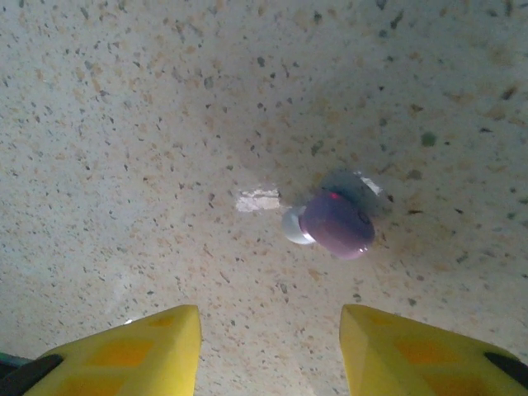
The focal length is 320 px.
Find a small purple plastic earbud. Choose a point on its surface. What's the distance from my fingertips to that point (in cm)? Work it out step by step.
Where the fingertips would meet: pixel (270, 321), depth: about 9.3 cm
Small purple plastic earbud: pixel (331, 222), depth: about 8.8 cm
Ahead = object depth - fingertip depth = 8.8 - 9.3 = -0.5 cm
Right of the fingertips: about 1.7 cm
Down from the fingertips: about -2.9 cm
Total distance = sqrt(ahead^2 + right^2 + down^2) = sqrt((-0.5)^2 + 1.7^2 + (-2.9)^2) = 3.4 cm
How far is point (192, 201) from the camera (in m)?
0.121
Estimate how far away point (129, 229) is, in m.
0.145
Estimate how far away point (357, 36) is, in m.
0.073
